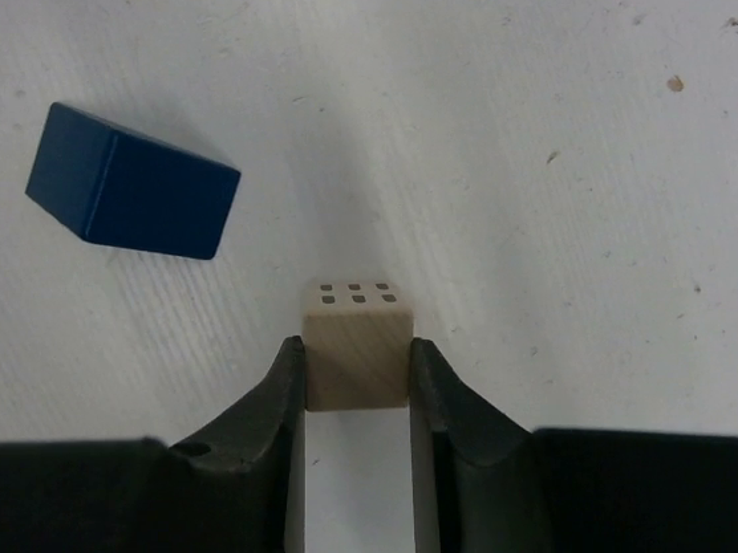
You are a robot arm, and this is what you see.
Question: how far is the spot at (516, 317) from the blue roof-shaped block seen at (132, 183) in real life
[inches] Number only.
Answer: 5.0

Question: how far is the spot at (182, 307) from the spot at (301, 149) in real life
[inches] Number only.
Answer: 2.5

Question: how far is the spot at (1, 295) from the spot at (652, 289) in real life
[inches] Number only.
Answer: 8.4

Question: how far is the spot at (591, 55) from the spot at (591, 126) in real life
[inches] Number only.
Answer: 0.9

Question: Which of the blue roof-shaped block seen at (132, 183) or the spot at (591, 126) is the shorter distance from the camera?
Answer: blue roof-shaped block seen at (132, 183)

